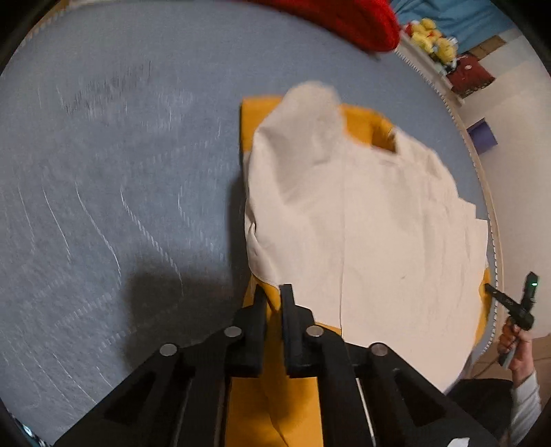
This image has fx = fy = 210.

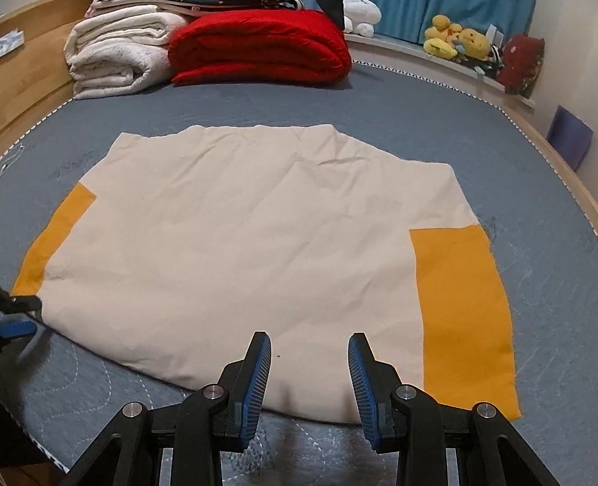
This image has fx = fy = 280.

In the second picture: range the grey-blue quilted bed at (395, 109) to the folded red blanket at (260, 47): 0.435 meters
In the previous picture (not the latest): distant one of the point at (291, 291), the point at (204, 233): The point at (204, 233)
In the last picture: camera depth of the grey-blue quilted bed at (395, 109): 0.704 meters
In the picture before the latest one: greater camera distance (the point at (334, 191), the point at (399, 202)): The point at (399, 202)
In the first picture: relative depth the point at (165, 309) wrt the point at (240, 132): -0.062 meters
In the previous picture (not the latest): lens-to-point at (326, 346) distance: 0.070 meters
